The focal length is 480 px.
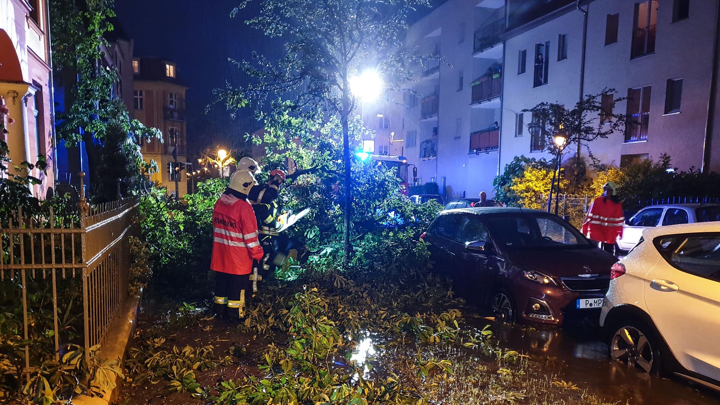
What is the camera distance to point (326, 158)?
7.90 metres

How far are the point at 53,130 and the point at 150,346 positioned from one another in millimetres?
7984

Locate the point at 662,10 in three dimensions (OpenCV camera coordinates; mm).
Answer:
(10535, -6668, 16562)

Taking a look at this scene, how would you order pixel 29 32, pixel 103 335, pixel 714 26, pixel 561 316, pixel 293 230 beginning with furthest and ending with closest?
pixel 714 26 → pixel 29 32 → pixel 293 230 → pixel 561 316 → pixel 103 335

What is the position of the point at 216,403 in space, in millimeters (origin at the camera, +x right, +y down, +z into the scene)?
(-1133, 1582, 3754)

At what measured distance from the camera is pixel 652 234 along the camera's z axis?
182 inches

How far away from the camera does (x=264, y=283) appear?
714 cm

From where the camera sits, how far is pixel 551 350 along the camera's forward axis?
17.1 ft

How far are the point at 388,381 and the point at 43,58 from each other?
10.8 meters

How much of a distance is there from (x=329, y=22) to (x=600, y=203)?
5903mm

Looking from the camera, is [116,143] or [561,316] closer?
[561,316]

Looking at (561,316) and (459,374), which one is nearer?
(459,374)

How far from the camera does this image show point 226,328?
5652mm

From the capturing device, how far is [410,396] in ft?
12.7

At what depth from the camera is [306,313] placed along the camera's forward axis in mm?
5668

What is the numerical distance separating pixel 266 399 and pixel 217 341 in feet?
5.81

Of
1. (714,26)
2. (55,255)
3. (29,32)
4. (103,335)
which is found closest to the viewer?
(103,335)

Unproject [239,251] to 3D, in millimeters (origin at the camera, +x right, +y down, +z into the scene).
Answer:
(-1439, 584, 5664)

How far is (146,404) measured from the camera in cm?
376

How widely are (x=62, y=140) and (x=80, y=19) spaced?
3333 mm

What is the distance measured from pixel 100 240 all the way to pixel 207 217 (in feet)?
15.9

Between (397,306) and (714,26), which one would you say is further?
(714,26)

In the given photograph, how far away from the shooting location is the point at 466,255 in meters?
6.88
